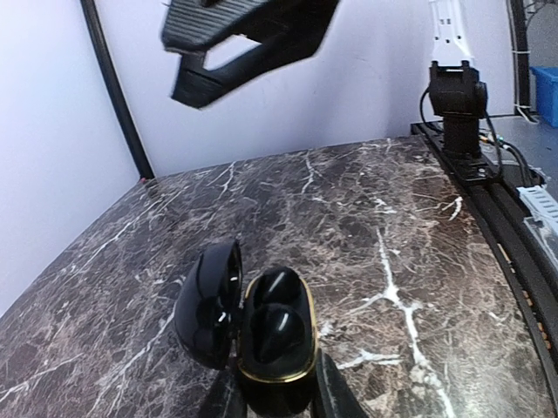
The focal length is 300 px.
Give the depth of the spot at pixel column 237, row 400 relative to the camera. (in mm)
Roughly 68 mm from the viewpoint.

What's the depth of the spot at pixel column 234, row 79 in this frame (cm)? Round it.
11 cm, roughly.

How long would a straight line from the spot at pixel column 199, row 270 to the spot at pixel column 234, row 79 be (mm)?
They're about 74 mm apart.

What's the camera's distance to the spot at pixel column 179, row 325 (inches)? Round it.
About 3 in.

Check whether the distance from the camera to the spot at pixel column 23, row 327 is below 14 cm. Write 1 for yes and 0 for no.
0

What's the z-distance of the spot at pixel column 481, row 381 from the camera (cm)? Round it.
15 cm or so.

